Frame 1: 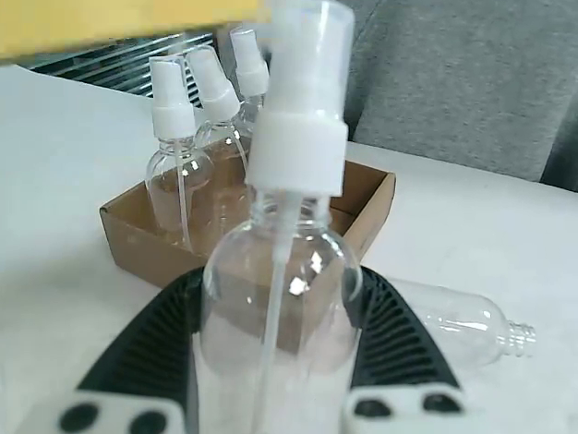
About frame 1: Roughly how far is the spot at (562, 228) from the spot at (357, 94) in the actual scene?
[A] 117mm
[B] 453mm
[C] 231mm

C

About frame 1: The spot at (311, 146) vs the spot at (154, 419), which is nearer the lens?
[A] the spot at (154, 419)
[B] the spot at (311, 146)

A

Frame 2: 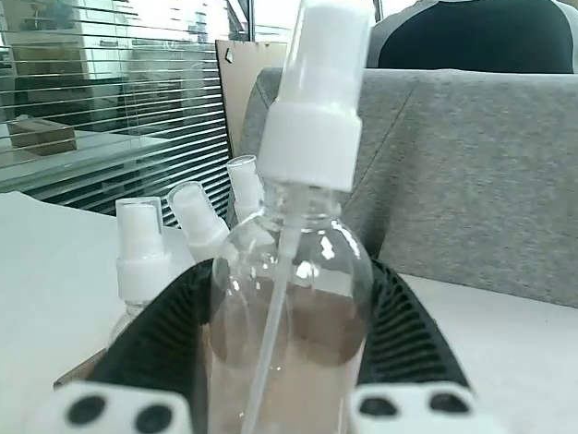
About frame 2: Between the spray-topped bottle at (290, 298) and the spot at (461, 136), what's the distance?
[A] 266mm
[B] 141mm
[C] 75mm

A

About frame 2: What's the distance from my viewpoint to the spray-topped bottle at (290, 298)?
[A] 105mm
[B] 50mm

A

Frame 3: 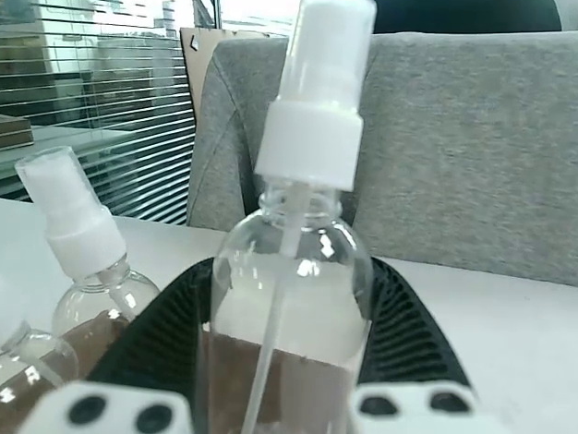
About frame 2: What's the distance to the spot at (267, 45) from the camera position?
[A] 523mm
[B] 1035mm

B

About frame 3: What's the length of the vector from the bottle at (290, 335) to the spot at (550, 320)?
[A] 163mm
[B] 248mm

B

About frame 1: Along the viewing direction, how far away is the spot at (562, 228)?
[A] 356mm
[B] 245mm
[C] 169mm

A

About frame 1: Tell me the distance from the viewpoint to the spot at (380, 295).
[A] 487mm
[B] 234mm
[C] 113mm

C

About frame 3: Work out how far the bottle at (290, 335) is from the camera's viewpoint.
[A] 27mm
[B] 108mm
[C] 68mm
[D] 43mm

B

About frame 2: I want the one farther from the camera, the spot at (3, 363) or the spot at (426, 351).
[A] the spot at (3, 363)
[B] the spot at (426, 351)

A

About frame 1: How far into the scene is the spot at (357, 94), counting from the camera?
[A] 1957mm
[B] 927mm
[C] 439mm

C

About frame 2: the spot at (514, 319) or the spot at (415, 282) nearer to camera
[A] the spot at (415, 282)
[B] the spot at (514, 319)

B

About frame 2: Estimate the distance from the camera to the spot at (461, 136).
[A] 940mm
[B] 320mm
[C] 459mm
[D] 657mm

B

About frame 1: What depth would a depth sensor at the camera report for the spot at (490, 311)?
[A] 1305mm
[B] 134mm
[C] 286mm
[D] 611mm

C

